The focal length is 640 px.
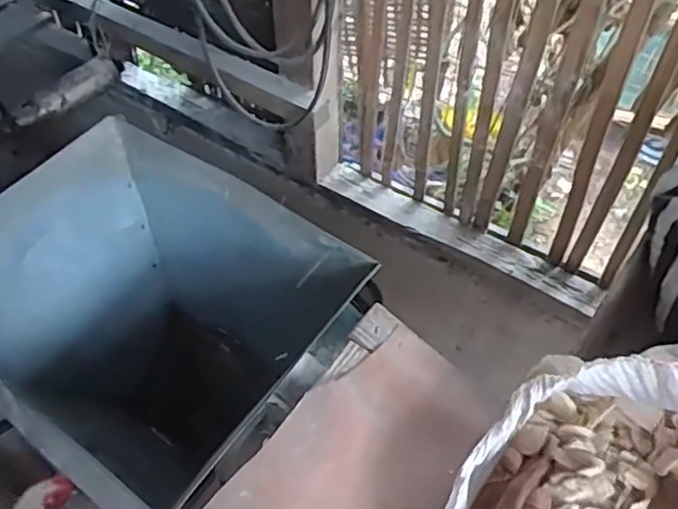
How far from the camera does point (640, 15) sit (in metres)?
0.930

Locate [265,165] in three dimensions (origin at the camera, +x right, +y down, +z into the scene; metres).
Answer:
(-0.174, -0.204, 1.498)

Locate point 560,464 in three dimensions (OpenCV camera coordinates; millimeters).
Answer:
(189, 180, 556)

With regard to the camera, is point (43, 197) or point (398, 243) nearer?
point (43, 197)

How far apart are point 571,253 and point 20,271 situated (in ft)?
3.371

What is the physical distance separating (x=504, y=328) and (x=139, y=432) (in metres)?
0.956

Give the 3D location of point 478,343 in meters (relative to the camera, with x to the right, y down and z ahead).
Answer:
(0.307, 0.201, 1.451)

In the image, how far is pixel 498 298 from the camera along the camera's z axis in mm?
1345

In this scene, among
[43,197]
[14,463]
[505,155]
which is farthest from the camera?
[14,463]

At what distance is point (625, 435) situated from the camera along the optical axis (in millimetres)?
585

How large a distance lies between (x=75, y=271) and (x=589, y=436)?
0.474 metres

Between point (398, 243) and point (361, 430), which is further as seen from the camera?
point (398, 243)

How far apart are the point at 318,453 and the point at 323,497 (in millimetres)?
40

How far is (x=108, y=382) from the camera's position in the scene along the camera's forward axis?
0.591 metres

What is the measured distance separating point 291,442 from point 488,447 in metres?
0.173

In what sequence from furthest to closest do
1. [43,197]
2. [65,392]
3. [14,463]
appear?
[14,463] → [65,392] → [43,197]

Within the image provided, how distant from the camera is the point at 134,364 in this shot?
1.984ft

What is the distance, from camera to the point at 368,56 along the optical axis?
1238 millimetres

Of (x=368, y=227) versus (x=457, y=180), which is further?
(x=368, y=227)

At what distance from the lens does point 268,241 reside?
0.505 meters

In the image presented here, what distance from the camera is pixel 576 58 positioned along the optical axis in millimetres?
1025

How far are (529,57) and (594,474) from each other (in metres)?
0.717

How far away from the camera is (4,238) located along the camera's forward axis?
0.491 metres
